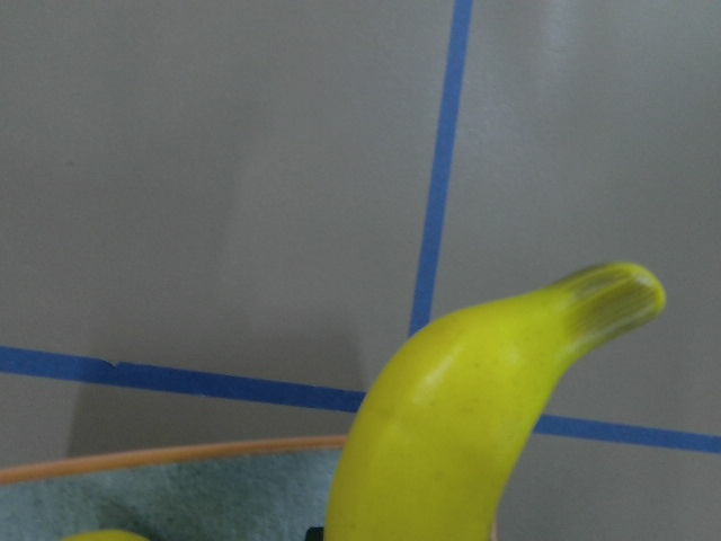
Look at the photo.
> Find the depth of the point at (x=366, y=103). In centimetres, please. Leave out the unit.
25.7
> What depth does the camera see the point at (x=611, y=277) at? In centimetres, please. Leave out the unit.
19.2
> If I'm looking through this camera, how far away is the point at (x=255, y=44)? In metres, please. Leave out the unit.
0.243
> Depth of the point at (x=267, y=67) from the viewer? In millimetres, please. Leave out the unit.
244
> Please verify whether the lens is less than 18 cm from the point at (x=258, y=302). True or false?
false
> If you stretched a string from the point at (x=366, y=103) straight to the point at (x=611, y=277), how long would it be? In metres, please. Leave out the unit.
0.139
